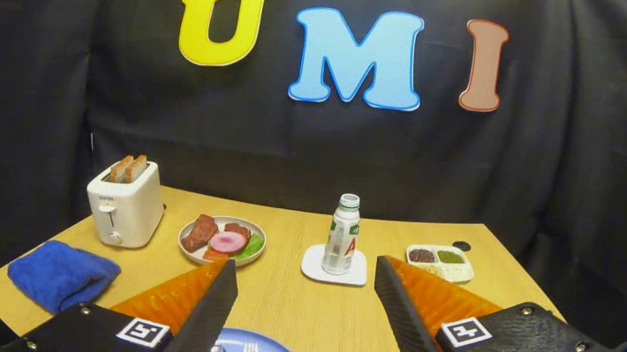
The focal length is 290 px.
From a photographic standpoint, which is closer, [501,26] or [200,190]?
[501,26]

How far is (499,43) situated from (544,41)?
0.596 feet

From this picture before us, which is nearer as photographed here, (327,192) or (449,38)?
(449,38)

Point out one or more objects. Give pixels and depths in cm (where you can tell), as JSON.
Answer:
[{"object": "bottle", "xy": [343, 235], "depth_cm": 54.9}, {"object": "small white tray", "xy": [439, 262], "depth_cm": 62.3}, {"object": "blue cloth", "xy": [63, 273]}, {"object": "white toaster", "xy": [124, 207], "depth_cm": 50.0}]

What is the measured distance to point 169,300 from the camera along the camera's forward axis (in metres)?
0.09

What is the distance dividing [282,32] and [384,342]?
831mm

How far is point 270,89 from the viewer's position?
0.74 meters

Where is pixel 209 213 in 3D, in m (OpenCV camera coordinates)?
(-0.289, 0.127, 0.772)

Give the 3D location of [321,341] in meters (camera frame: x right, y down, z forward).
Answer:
(0.012, 0.309, 0.395)

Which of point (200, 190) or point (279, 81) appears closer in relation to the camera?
point (279, 81)

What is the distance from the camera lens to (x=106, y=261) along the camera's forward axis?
43.6cm

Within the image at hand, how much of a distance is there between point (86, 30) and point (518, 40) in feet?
4.86

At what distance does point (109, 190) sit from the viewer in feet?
1.60

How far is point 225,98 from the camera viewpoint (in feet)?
2.50

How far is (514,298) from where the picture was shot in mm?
474

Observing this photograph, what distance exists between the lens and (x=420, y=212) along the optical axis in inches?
32.24

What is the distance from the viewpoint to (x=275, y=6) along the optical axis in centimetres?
64.9

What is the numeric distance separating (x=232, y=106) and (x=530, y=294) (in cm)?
96.0
